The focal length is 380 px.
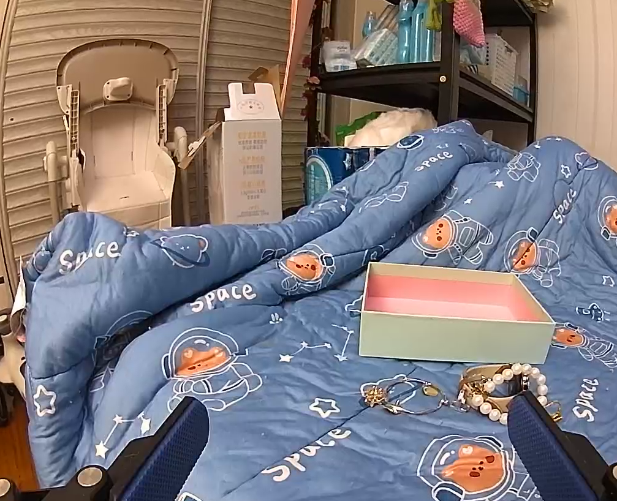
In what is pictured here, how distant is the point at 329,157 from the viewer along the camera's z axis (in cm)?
74.6

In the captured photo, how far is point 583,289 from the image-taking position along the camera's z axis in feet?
1.518

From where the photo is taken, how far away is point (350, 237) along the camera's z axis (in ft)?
1.649

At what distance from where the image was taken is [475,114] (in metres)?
1.319

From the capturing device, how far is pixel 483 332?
1.064 feet

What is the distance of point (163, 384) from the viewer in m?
0.291

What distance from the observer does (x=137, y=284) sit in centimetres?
33.6

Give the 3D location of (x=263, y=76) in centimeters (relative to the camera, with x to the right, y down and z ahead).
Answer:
(-10.1, -36.3, 72.3)

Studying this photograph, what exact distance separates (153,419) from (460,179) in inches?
22.10

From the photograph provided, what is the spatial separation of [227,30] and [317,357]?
1.657 m

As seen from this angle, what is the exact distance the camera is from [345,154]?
72.1 centimetres

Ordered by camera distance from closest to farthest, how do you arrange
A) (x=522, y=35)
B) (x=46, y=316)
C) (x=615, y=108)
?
(x=46, y=316) < (x=615, y=108) < (x=522, y=35)

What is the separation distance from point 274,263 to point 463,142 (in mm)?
430

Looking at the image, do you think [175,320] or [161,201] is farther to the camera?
[161,201]

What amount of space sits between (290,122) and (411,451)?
187.6 centimetres

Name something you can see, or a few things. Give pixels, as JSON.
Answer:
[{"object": "pearl bracelet", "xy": [513, 389]}]

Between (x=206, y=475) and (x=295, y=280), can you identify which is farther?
(x=295, y=280)

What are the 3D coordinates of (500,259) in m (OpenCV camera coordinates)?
(0.279, 0.010, 0.499)
